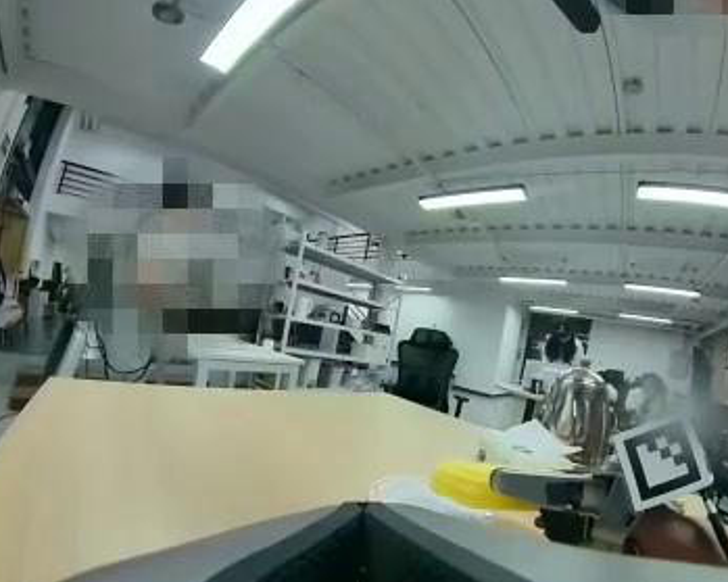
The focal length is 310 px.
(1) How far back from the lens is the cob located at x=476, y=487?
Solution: about 0.27 metres
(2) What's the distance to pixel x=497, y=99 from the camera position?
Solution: about 2.16 metres
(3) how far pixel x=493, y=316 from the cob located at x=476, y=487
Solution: about 5.11 metres
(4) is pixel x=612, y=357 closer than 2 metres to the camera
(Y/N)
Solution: N
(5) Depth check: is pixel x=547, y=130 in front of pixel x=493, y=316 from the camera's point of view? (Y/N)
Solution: Y
